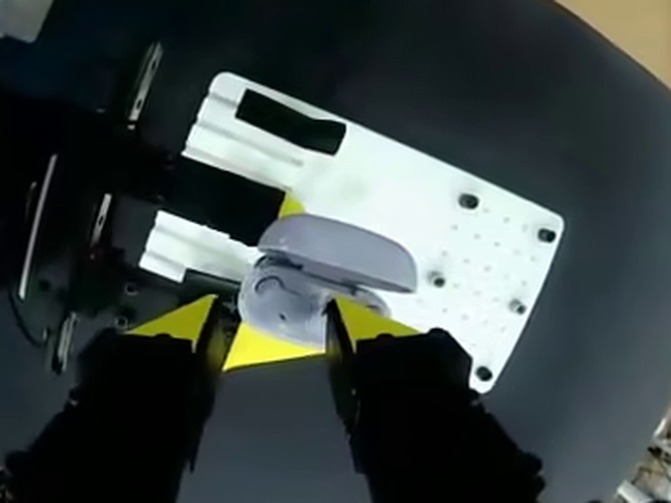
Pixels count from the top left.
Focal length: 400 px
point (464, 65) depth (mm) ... 273
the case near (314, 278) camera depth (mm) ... 126
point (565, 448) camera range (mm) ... 363
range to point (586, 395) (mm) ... 351
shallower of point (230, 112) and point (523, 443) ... point (230, 112)
